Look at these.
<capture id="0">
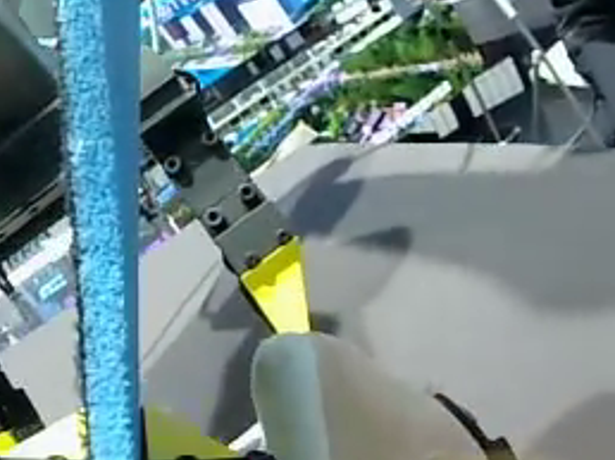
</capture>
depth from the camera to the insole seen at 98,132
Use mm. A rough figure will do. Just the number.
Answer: 47
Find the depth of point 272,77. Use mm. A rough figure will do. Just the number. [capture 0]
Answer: 2380
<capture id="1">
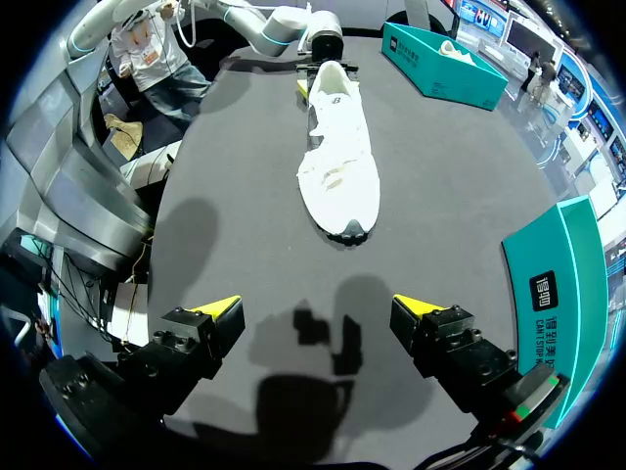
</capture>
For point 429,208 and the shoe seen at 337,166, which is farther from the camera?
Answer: point 429,208
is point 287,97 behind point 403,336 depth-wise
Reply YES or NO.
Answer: YES
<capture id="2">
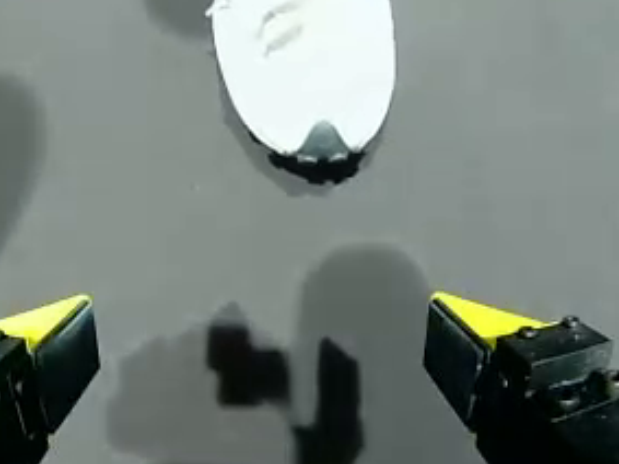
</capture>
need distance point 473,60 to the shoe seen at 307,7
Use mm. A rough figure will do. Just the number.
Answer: 144
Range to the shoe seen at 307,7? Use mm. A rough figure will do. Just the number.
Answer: 215
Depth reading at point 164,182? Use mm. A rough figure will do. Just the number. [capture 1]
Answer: 631
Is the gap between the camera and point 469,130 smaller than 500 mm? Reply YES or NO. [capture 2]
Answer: YES
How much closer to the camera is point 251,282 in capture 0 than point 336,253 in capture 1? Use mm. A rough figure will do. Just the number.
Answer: 127
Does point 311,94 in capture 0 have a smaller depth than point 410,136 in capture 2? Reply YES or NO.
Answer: NO
